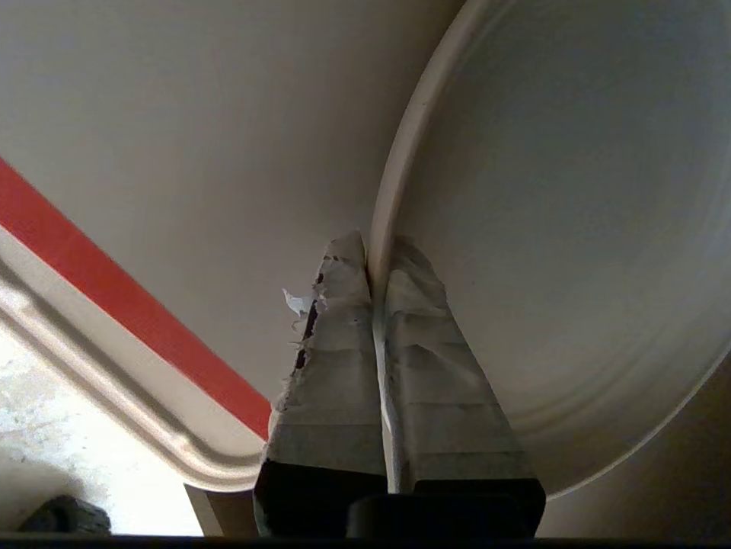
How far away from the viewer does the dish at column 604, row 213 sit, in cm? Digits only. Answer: 22
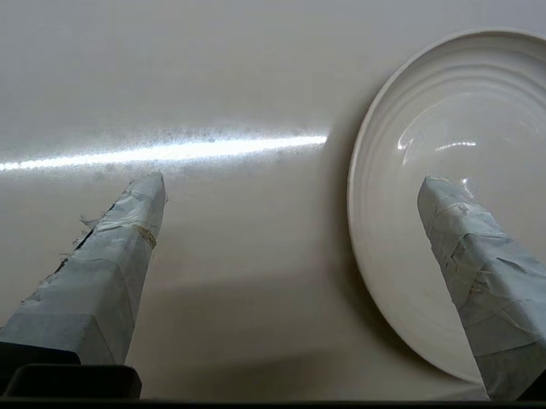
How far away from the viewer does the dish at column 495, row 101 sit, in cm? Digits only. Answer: 25
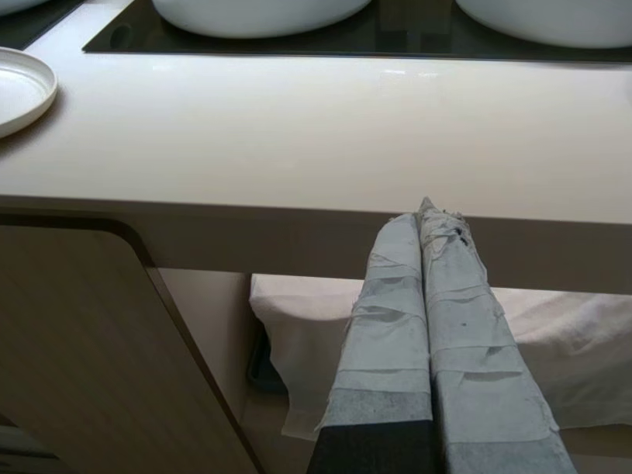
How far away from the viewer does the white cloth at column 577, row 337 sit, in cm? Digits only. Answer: 63
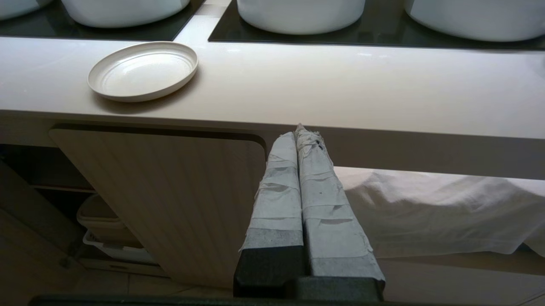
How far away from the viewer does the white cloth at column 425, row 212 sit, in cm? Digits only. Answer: 68
